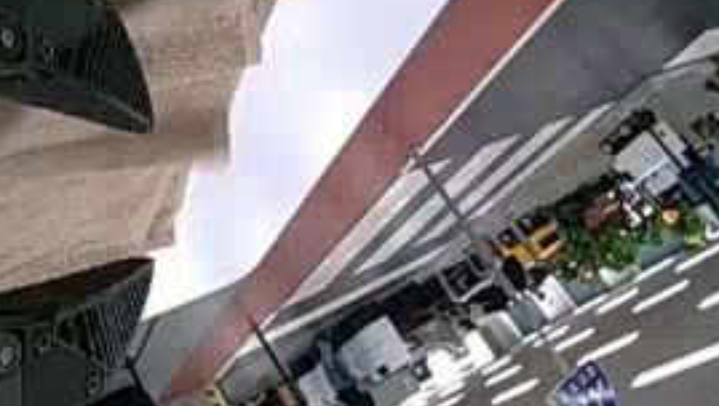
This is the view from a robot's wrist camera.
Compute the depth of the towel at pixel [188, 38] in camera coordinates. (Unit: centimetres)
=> The depth is 27.9 centimetres.
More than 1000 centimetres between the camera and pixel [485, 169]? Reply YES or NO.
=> NO.
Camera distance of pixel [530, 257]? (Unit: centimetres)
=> It's about 901.5 centimetres away.
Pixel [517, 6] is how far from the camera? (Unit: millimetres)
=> Maybe 2647 millimetres.
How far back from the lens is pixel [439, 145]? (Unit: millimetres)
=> Somewhere near 3778 millimetres.
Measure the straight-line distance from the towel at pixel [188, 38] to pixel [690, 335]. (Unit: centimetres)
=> 821.3 centimetres
